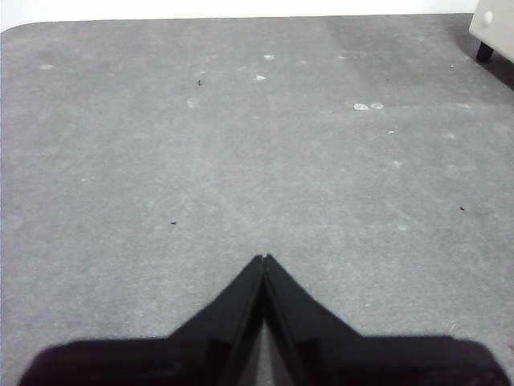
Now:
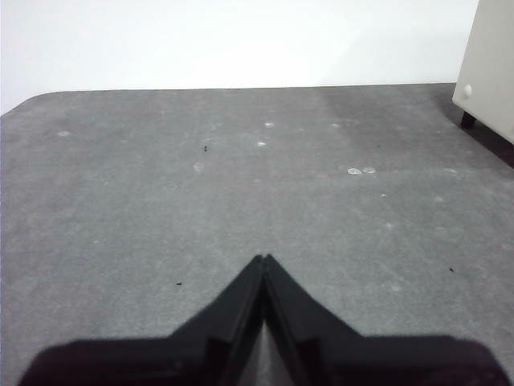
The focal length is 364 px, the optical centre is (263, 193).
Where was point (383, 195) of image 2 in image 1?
[391, 132]
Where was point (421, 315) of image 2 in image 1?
[428, 255]
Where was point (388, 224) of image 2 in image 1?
[396, 162]
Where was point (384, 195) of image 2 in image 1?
[392, 131]
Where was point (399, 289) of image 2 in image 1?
[406, 228]
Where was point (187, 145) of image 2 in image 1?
[180, 78]
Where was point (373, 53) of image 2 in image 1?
out of view
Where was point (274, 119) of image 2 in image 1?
[274, 51]
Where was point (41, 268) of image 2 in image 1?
[26, 207]
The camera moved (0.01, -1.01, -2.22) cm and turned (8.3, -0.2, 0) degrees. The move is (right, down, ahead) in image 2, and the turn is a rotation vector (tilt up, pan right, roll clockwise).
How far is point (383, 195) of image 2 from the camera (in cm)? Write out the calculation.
Match in image 1: (391, 132)
Lens distortion: small
Without the rotation = (391, 132) rotated by (-8.3, 0.2, 0) degrees = (391, 185)
Shift in y = 185 - 195 = -10 px
Pixels from centre = 185 - 193 = -8 px
Depth = (focal length * move down - pixels from centre * move ahead) / shift = (364 * (-1.01) - (-8) * (-2.22)) / (-10) = (-367.64 - 17.76) / (-10) = -385.4 / (-10) = 38.5 cm
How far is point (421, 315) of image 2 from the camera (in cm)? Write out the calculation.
Match in image 1: (428, 255)
Lens distortion: small
Without the rotation = (428, 255) rotated by (-8.3, 0.2, 0) degrees = (436, 311)
Shift in x = 436 - 421 = 15 px
Pixels from centre = 436 - 263 = 173 px
Depth = (focal length * move right - pixels from centre * move ahead) / shift = (364 * 0.01 - 173 * (-2.22)) / 15 = (3.64 - (-384.06)) / 15 = 387.7 / 15 = 25.8 cm
